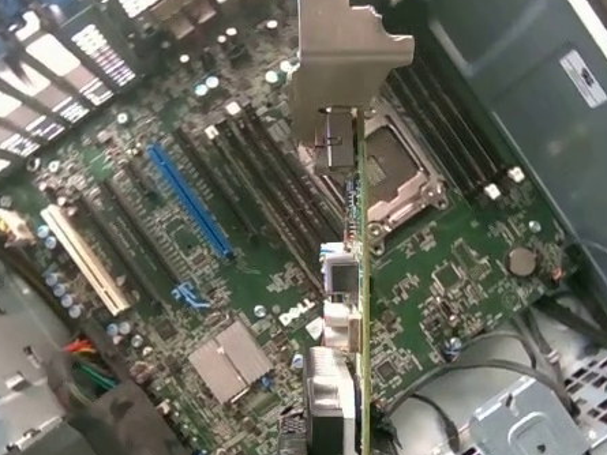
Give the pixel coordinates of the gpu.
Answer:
(360, 346)

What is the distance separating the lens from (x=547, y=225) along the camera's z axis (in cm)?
38.3

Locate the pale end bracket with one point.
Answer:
[344,55]

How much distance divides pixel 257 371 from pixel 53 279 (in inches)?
6.02

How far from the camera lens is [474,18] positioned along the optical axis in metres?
0.34

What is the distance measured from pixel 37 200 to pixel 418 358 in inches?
11.39

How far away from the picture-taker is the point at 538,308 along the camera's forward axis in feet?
1.28

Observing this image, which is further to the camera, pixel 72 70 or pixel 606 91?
pixel 72 70

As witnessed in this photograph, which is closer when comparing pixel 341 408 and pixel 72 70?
pixel 341 408

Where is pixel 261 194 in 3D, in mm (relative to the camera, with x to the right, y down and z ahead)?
(-29, -23, 378)

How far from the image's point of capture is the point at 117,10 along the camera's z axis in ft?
1.07

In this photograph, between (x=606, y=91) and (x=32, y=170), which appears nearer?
(x=606, y=91)

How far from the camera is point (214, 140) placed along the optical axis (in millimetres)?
365

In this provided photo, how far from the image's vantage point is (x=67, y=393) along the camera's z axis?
300 mm

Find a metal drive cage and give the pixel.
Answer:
[595, 427]

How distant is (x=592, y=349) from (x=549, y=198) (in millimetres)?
121

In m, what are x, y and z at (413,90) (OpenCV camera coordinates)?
(0.077, -0.095, 0.383)

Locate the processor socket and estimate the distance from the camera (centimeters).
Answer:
(398,162), 38.1 centimeters

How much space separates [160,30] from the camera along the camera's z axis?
36.8 centimetres

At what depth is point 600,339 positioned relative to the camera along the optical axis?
0.38 meters

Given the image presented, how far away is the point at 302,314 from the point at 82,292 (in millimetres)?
154

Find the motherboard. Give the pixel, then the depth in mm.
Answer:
(460, 264), 380 mm
